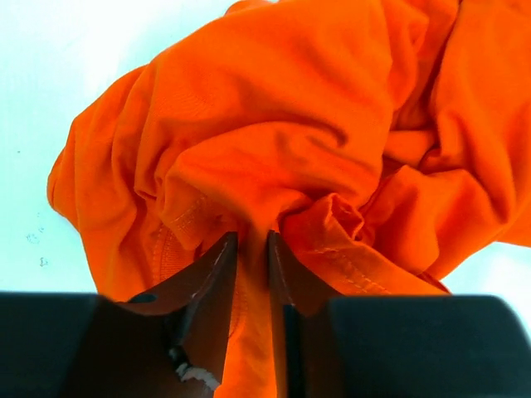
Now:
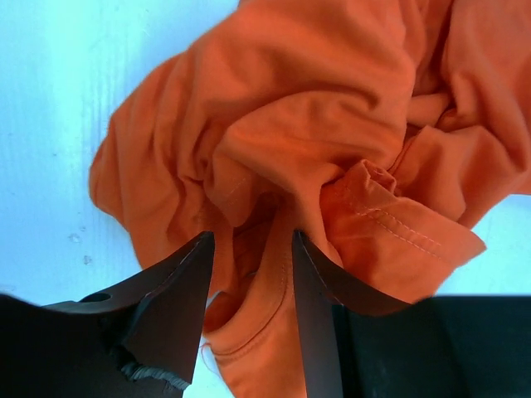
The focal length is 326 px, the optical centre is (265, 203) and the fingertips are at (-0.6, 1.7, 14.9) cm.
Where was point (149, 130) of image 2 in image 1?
[109, 140]
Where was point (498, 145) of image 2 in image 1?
[481, 192]
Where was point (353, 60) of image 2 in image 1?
[324, 94]
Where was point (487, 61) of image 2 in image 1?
[477, 103]
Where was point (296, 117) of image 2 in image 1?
[259, 147]
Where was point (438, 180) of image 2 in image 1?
[412, 223]
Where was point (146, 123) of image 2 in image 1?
[106, 133]
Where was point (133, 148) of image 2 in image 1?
[91, 155]
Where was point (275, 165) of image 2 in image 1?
[232, 193]
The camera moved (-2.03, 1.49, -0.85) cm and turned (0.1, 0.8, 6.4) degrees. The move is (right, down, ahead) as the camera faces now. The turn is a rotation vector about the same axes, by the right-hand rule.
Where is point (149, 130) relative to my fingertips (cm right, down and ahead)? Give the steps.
Same point in image 1: (109, 140)
Lens distortion: small
Without the rotation = (109, 140) rotated by (-0.1, -0.8, -6.4) degrees = (97, 158)
Disparity in x = 97 - 149 = -52 px
Pixels from centre = 97 - 265 = -168 px
Depth = (focal length * move right - pixels from centre * move ahead) / disparity = (326 * (-2.03) - (-168) * (-0.85)) / (-52) = (-661.78 - 142.8) / (-52) = -804.58 / (-52) = 15.5 cm
Right of the camera = (x - centre x) * depth / focal length = (149 - 265) * 15.5 / 326 = -5.5 cm
Down from the camera = (y - centre y) * depth / focal length = (130 - 203) * 15.5 / 326 = -3.5 cm
From the fingertips = (right, down, depth) - fingertips = (-5.5, -3.5, 15.5) - (-0.6, 1.7, 14.9) = (-4.9, -5.2, 0.6) cm
If I closed now, would that point be between the fingertips? no
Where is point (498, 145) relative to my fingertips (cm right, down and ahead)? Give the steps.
Same point in image 1: (481, 192)
Lens distortion: small
Without the rotation = (481, 192) rotated by (-0.1, -0.8, -6.4) degrees = (472, 169)
Disparity in x = 472 - 498 = -26 px
Pixels from centre = 472 - 265 = 207 px
Depth = (focal length * move right - pixels from centre * move ahead) / disparity = (326 * (-2.03) - 207 * (-0.85)) / (-26) = (-661.78 - (-175.95)) / (-26) = -485.83 / (-26) = 18.7 cm
Right of the camera ≈ 13.5 cm
Down from the camera ≈ -3.4 cm
From the fingertips = (right, down, depth) - fingertips = (13.5, -3.4, 18.7) - (-0.6, 1.7, 14.9) = (14.1, -5.1, 3.8) cm
If I closed now, would that point be between the fingertips? no
